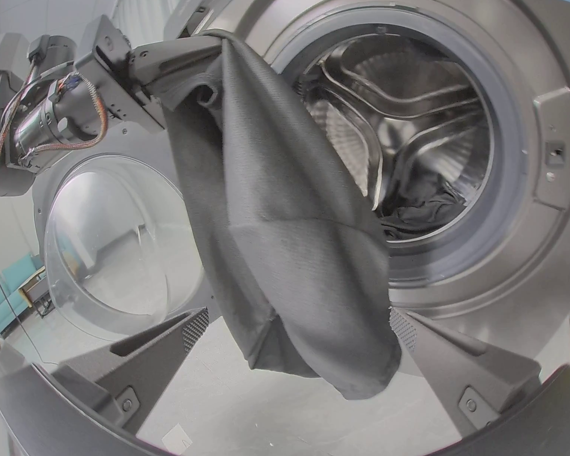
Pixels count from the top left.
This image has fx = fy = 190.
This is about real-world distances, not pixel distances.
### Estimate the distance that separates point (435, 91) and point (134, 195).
Around 59.3 centimeters.

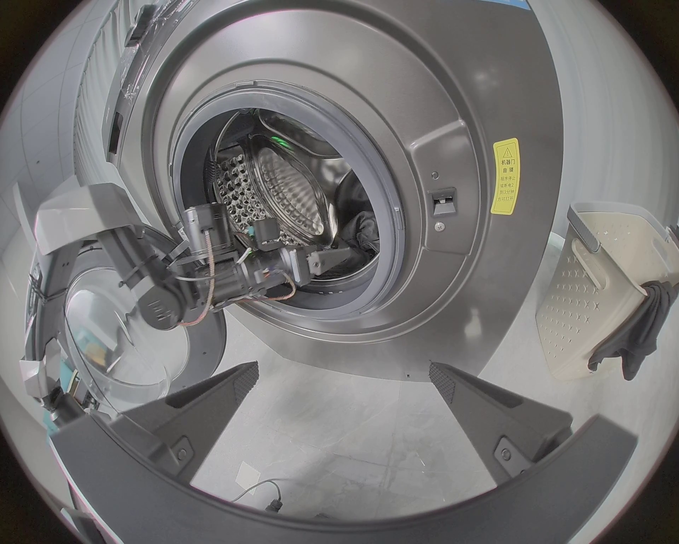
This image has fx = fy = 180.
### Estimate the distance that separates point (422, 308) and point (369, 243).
Around 28.4 centimeters.

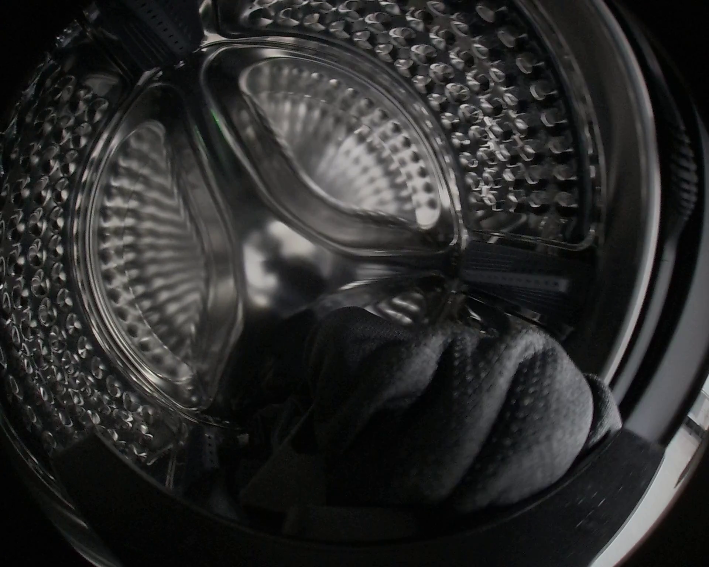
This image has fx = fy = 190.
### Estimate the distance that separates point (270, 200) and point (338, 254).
Around 7.5 centimeters.

